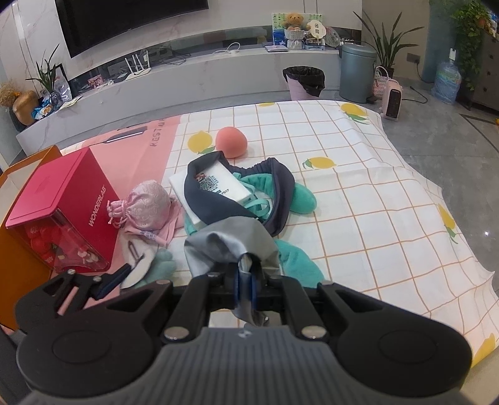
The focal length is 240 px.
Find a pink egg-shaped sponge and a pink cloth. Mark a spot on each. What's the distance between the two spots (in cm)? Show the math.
Pink egg-shaped sponge: pixel (231, 141), depth ≈ 35.2 cm
Pink cloth: pixel (148, 212), depth ≈ 26.6 cm
Offset in the image plane ≈ 14.5 cm
Depth offset = 35.2 − 26.6 = 8.6 cm
Total distance = √(offset in the image plane² + depth offset²) = √(14.5² + 8.6²) = 16.9 cm
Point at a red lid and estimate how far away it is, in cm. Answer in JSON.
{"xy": [47, 190], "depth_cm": 19.9}
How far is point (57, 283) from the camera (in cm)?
15.5
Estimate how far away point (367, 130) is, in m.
0.40
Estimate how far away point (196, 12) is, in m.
1.22
